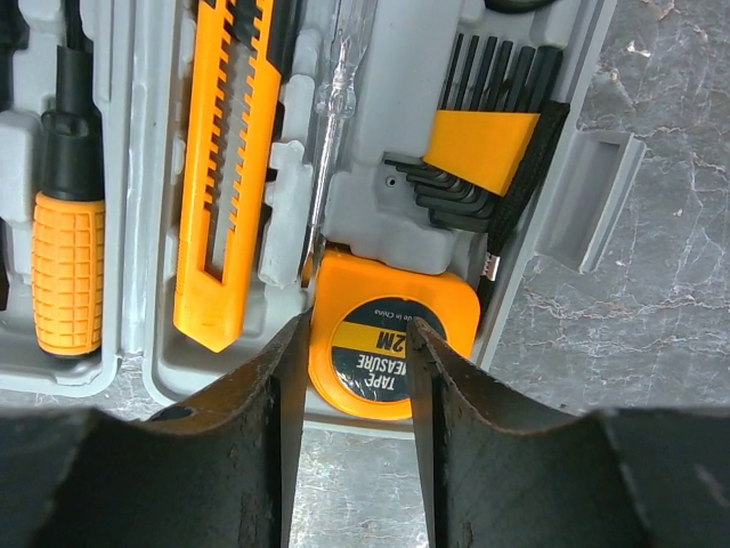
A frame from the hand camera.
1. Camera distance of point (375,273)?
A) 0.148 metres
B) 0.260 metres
A
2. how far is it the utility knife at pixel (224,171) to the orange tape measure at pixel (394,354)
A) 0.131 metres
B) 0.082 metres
B
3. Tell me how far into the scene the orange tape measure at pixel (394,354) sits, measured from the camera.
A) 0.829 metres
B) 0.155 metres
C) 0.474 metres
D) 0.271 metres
B
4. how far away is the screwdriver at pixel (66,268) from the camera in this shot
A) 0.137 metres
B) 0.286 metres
A
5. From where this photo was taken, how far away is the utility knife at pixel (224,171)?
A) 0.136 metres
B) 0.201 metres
A
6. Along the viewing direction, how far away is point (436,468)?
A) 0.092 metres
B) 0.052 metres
A
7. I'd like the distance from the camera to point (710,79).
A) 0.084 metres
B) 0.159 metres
B
